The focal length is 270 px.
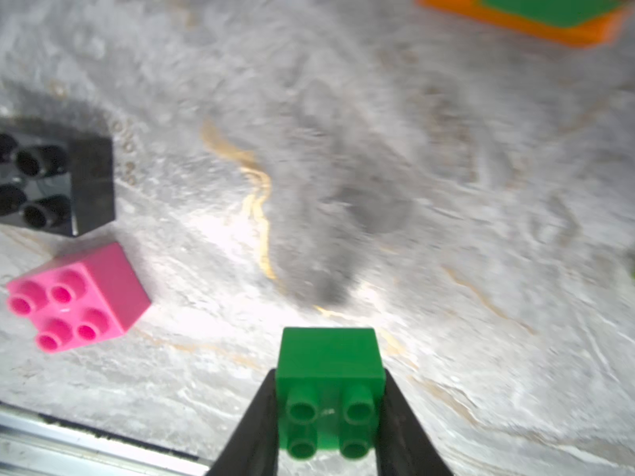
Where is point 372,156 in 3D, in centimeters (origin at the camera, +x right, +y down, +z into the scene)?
(2.2, -3.1, 10.6)

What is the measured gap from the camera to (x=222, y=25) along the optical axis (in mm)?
92

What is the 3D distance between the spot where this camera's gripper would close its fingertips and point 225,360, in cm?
6.8

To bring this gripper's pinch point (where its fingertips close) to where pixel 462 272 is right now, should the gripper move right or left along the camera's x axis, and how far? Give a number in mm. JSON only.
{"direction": "right", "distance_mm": 63}

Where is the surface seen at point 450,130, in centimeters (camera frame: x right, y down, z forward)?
(5.3, -4.0, 10.2)

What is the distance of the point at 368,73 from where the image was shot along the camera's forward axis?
96 millimetres

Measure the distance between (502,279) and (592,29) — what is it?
0.094 m

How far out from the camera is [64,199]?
94 millimetres

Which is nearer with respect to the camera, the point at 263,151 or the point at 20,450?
the point at 263,151

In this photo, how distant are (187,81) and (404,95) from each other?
0.080 meters

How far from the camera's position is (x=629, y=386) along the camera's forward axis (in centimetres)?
14.8

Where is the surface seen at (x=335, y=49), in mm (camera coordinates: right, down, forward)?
(7, -63, 94)

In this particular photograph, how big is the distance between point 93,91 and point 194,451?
17.9cm

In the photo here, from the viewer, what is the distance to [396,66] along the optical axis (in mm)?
95

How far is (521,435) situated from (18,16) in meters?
0.298

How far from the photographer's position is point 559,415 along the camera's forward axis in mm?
155

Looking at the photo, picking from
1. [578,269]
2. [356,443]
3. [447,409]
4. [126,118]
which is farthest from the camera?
[447,409]

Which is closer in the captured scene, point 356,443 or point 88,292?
point 356,443

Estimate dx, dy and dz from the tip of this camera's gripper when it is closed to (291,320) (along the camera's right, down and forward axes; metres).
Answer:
(-0.018, -0.012, 0.036)

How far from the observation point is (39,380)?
145mm

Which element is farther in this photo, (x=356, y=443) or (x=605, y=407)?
(x=605, y=407)

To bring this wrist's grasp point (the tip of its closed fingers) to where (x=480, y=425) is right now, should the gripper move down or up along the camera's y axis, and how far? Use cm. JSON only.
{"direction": "down", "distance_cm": 5.6}

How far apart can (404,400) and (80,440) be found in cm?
18.9

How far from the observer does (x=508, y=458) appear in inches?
6.57

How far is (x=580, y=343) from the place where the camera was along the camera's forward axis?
13.8 centimetres

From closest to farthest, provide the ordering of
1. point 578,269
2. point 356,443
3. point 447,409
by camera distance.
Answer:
point 356,443, point 578,269, point 447,409

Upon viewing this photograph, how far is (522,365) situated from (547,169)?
3.94 inches
